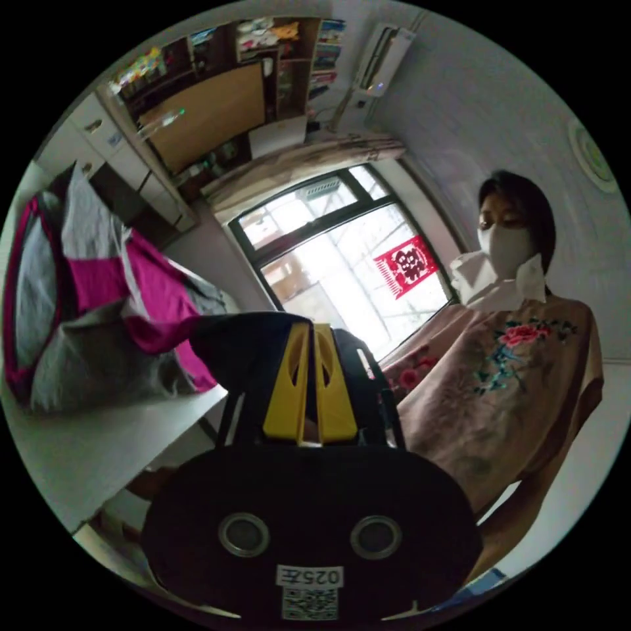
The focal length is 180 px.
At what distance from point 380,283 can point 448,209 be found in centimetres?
110.7

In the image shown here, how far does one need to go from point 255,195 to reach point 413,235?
1.728 m

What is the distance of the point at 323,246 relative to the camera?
1.710m

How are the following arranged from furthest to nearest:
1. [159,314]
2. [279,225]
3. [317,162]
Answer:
[279,225], [317,162], [159,314]

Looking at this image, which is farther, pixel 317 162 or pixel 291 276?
pixel 291 276

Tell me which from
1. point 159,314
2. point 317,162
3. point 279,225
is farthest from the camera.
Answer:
point 279,225

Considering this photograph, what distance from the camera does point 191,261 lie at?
1.153m

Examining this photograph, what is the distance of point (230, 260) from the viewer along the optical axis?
3.903 ft

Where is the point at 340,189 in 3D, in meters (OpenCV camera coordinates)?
(0.244, -1.458, 1.697)

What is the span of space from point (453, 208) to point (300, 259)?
1687 mm

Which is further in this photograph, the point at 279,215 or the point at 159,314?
the point at 279,215

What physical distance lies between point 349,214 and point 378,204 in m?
0.401

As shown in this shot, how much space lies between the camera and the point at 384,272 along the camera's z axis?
1.745m

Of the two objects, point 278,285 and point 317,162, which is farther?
point 278,285

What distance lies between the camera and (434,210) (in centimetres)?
145.6

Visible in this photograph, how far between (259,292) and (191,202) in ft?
3.252

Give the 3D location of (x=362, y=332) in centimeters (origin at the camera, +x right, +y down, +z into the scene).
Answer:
(44.8, 10.2, 180.2)

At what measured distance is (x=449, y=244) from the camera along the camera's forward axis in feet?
5.096

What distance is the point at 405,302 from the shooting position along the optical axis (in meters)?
1.829

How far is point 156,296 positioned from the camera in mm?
348

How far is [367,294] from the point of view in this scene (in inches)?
70.48

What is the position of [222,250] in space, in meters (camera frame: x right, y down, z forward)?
(-0.704, -0.525, 1.180)

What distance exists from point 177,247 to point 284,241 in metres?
0.946
